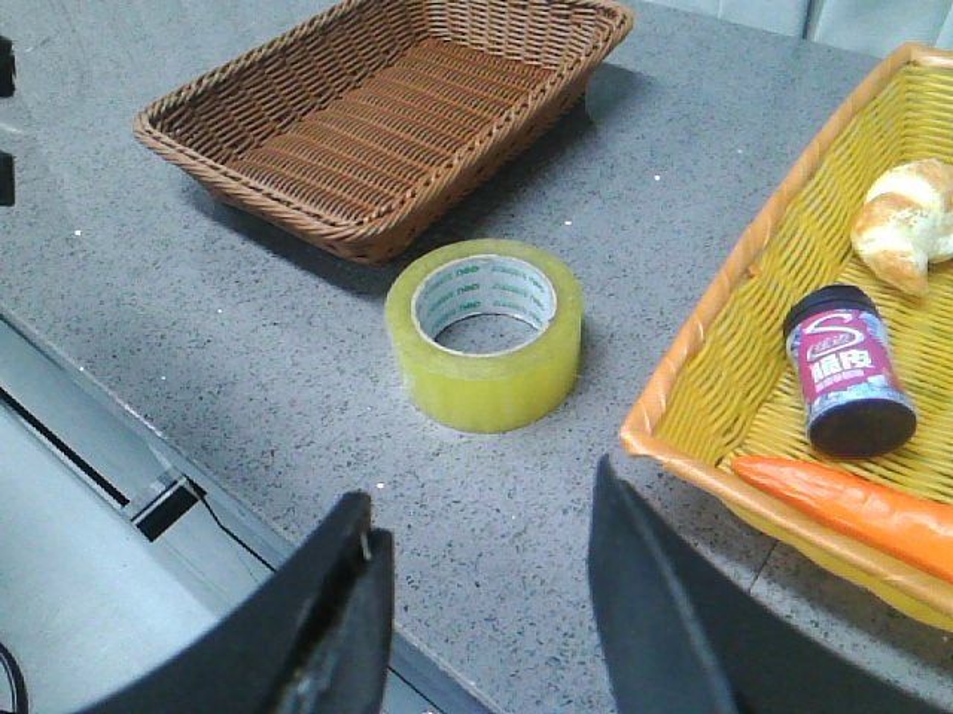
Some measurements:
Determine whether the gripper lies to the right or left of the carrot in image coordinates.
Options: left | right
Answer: left
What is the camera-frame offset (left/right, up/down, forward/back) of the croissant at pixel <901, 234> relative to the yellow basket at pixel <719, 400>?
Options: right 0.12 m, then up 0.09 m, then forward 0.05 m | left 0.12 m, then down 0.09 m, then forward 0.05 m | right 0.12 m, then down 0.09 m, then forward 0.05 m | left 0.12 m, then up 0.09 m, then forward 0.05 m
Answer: right 0.12 m, then up 0.09 m, then forward 0.05 m
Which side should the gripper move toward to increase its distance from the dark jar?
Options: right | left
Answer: left
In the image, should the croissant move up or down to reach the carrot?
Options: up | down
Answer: down
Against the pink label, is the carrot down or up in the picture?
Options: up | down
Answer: down
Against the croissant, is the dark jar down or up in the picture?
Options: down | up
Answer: down
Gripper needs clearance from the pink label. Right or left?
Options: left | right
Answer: left
